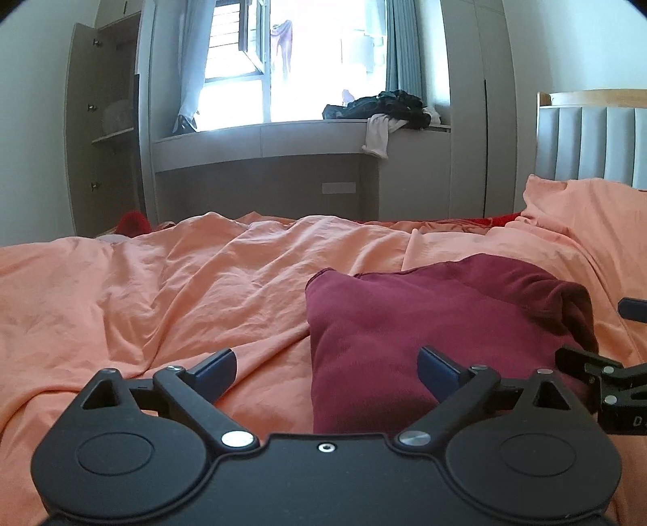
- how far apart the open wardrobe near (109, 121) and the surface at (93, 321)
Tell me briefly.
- Somewhere around 1.99m.
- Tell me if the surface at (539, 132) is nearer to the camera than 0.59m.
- no
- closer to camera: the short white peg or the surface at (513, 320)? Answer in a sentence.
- I can't tell, because I don't see any short white peg.
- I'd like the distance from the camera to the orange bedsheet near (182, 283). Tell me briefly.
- Depth: 0.45m.
